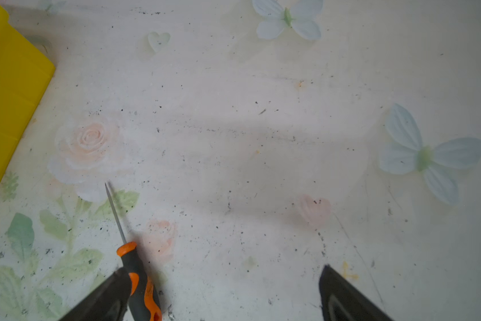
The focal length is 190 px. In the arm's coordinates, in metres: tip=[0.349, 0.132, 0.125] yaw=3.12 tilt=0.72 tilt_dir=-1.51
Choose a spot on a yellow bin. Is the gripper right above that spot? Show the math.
Yellow bin: at (4, 71)
Going straight down, the gripper lands at: (231, 245)
Offset right in the image ≈ -0.248 m
Offset up in the image ≈ 0.178 m
Image right, in the arm's axes = (cos(yaw), sin(yaw)) = (cos(3.12), sin(3.12)) = (-1.000, 0.022)
Image up, in the arm's axes = (-sin(yaw), cos(yaw)) = (-0.022, -1.000)
Move = offset right × image right + offset up × image up = -0.248 × (-1.000, 0.022) + 0.178 × (-0.022, -1.000) = (0.244, -0.183) m
Goal = tip + move = (0.349, 0.132) + (0.244, -0.183) = (0.593, -0.051) m
Distance to move = √(0.244² + (-0.183)²) = 0.305 m
Lined up (within 0.02 m)? 0.305 ≥ 0.02, so no
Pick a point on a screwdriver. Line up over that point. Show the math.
Screwdriver: at (144, 307)
Going straight down, the gripper lands at: (231, 245)
Offset right in the image ≈ -0.079 m
Offset up in the image ≈ -0.048 m
Image right, in the arm's axes = (cos(yaw), sin(yaw)) = (cos(3.12), sin(3.12)) = (-1.000, 0.022)
Image up, in the arm's axes = (-sin(yaw), cos(yaw)) = (-0.022, -1.000)
Move = offset right × image right + offset up × image up = -0.079 × (-1.000, 0.022) + (-0.048) × (-0.022, -1.000) = (0.080, 0.046) m
Goal = tip + move = (0.349, 0.132) + (0.080, 0.046) = (0.429, 0.178) m
Distance to move = √(0.080² + 0.046²) = 0.092 m
Already lined up (within 0.02 m)? 0.092 ≥ 0.02, so no
